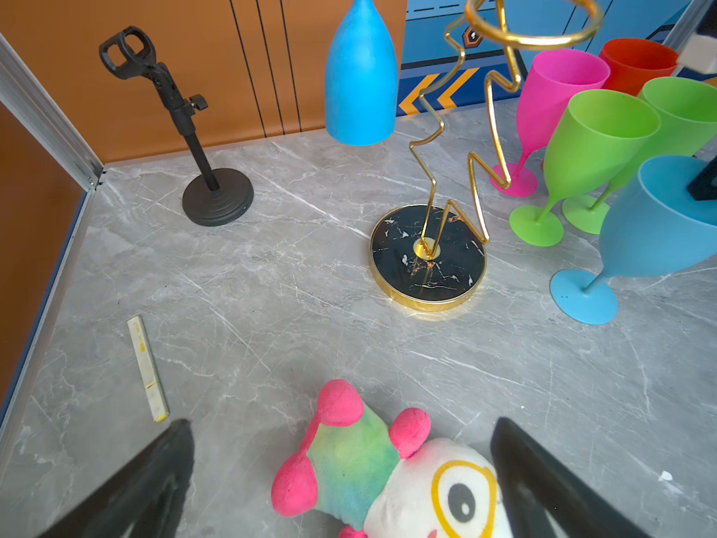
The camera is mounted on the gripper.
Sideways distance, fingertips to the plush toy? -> 3.9 centimetres to the right
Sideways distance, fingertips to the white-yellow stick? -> 22.3 centimetres to the left
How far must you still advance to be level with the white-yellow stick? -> approx. 20.2 centimetres
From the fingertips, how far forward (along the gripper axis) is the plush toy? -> approx. 8.8 centimetres
